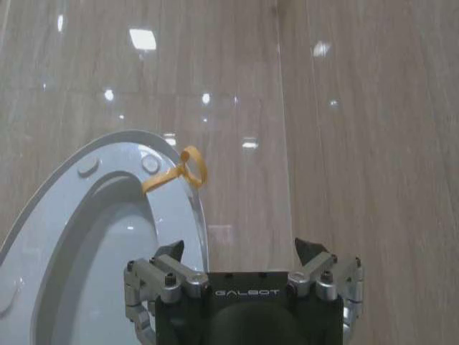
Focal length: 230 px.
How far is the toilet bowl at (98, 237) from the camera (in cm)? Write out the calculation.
Actual size ≈ 37.5 cm
Opposite edges: (7, 237), (206, 237)
Size in pixels = 206 - 7 = 199 px
Depth = focal length · actual size / size in pixels = 230 · 37.5 / 199 = 43.3 cm
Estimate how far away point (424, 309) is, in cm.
31.2
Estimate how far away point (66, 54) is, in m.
0.84
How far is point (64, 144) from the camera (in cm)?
77.9
